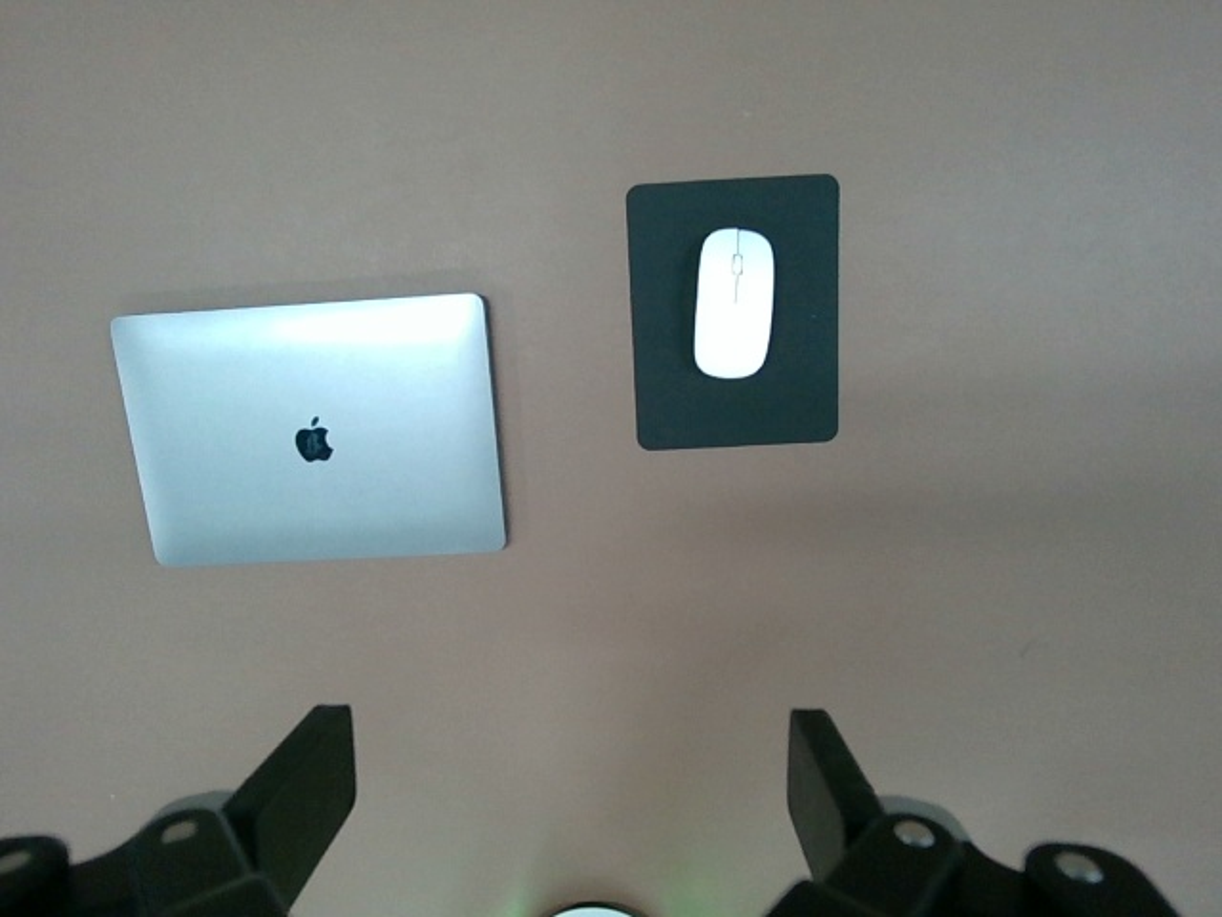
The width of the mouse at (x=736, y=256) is 0.057 meters.
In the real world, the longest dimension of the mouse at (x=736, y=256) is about 0.114 meters.
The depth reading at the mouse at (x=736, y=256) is 0.557 meters.
